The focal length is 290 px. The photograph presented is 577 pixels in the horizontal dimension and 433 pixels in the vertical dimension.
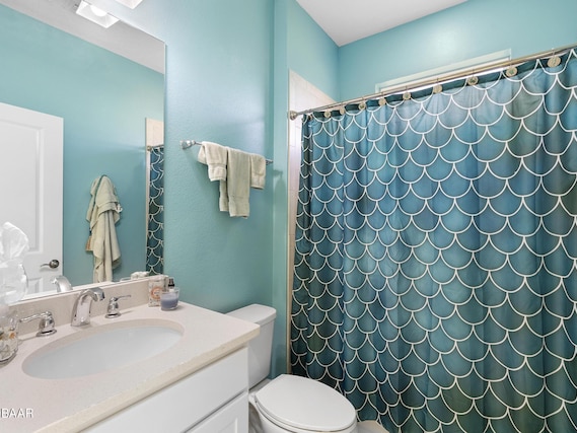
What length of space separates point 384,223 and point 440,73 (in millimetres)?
1363

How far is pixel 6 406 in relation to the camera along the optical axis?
1.76 feet

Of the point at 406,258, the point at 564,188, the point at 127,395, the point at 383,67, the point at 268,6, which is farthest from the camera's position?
the point at 383,67

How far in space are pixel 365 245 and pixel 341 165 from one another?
0.48 metres

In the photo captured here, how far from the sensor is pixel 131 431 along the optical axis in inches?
25.1

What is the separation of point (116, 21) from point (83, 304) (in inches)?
42.1

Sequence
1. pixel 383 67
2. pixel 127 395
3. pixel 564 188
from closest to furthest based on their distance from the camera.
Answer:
pixel 127 395 → pixel 564 188 → pixel 383 67

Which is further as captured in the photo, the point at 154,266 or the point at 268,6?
the point at 268,6

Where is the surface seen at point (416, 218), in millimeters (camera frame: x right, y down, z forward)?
(635, 10, 1480)

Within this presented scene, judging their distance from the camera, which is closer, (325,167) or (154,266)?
(154,266)

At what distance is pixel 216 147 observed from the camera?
4.58 ft

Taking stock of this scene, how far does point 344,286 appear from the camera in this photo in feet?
5.49

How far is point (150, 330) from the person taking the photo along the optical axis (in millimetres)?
1031

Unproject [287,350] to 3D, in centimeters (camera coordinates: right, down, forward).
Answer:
(-1, 86, 187)

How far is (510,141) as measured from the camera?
1292mm

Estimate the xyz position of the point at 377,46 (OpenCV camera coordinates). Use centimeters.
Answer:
(71, -137, 236)

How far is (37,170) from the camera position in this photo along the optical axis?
910mm

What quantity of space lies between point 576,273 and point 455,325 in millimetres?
489

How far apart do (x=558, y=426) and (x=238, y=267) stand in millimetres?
1535

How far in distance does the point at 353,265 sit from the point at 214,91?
119 cm

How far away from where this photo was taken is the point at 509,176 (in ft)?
4.24

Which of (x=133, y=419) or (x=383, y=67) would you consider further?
(x=383, y=67)

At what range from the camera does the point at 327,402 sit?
1.30 metres
